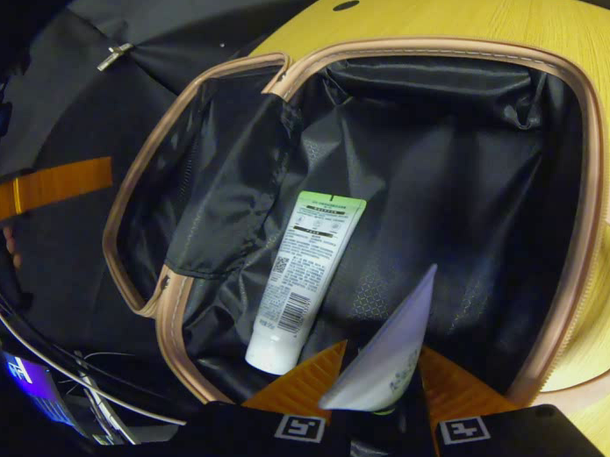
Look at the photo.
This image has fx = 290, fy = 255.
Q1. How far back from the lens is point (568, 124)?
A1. 3.7 inches

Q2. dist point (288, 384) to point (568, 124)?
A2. 8.1 inches

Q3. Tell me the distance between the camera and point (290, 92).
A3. 8.2 inches

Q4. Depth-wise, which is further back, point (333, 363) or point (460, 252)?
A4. point (460, 252)

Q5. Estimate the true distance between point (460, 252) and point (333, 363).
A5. 4.0 inches

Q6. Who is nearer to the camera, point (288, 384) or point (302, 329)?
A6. point (288, 384)

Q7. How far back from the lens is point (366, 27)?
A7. 12.6 inches

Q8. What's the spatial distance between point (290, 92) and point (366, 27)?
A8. 10.5 inches

